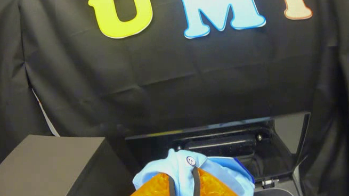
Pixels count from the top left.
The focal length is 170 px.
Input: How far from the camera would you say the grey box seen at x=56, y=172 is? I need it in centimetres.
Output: About 25.0 cm.
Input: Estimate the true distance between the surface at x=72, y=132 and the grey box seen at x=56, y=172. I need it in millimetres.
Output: About 711 mm.
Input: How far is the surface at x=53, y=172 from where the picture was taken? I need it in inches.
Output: About 9.9 in.
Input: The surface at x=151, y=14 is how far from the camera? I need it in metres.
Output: About 0.696 m.
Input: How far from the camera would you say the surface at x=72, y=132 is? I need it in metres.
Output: About 0.863 m.
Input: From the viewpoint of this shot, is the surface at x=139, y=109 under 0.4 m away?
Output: No.
